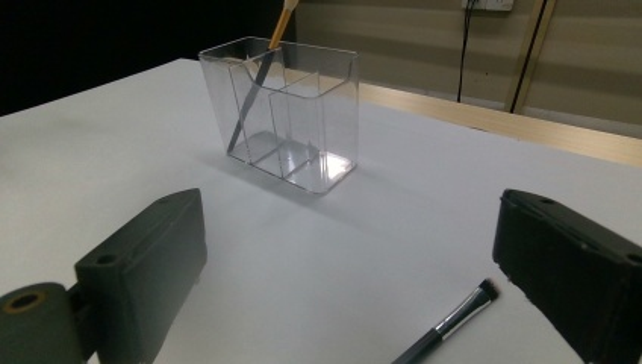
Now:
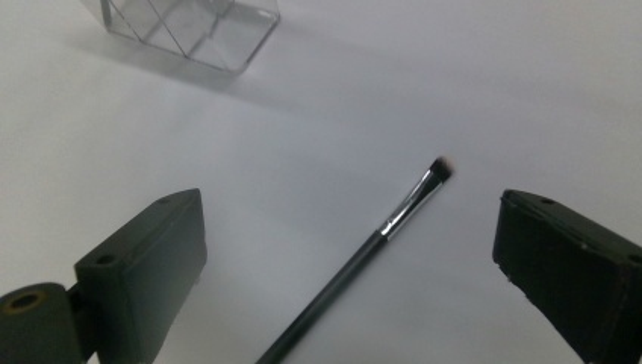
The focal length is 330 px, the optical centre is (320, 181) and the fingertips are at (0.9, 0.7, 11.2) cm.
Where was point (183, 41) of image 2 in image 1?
[284, 168]
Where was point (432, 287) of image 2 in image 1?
out of view
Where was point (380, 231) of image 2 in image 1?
[436, 329]
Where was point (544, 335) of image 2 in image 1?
out of view
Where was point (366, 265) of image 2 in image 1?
[421, 358]
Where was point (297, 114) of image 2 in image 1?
[364, 229]
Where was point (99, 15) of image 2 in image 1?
[226, 143]
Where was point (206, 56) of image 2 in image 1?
[299, 181]
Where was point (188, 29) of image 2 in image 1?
[289, 161]
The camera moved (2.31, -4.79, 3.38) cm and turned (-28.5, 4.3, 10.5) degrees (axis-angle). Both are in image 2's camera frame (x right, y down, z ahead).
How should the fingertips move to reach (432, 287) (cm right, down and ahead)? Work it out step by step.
Match in image 1: out of view, so can't triangulate
Depth ~ 14.5 cm
Right of the camera = (x - centre x) * depth / focal length = (432 - 320) * 14.5 / 330 = 4.9 cm
Down from the camera = (y - centre y) * depth / focal length = (287 - 181) * 14.5 / 330 = 4.7 cm
From the fingertips = (right, down, depth) - fingertips = (4.9, 4.7, 14.5) - (0.9, 0.7, 11.2) = (4.0, 4.0, 3.3) cm
Would closing now pinch that exact spot? no
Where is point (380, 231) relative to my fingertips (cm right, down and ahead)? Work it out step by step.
Match in image 1: (436, 329)
Lens distortion: small
With the camera's turn undone = (436, 329) rotated by (28.5, -4.3, -10.5) degrees = (410, 137)
Disparity in y = 137 - 231 = -94 px
Pixels from centre = 137 - 181 = -44 px
Depth = (focal length * move down - pixels from centre * move ahead) / disparity = (330 * (-4.79) - (-44) * 3.38) / (-94) = (-1580.7 - (-148.72)) / (-94) = -1431.98 / (-94) = 15.2 cm
Right of the camera = (x - centre x) * depth / focal length = (380 - 320) * 15.2 / 330 = 2.8 cm
Down from the camera = (y - centre y) * depth / focal length = (231 - 181) * 15.2 / 330 = 2.3 cm
From the fingertips = (right, down, depth) - fingertips = (2.8, 2.3, 15.2) - (0.9, 0.7, 11.2) = (1.9, 1.6, 4.0) cm
Would closing now pinch that exact spot? no
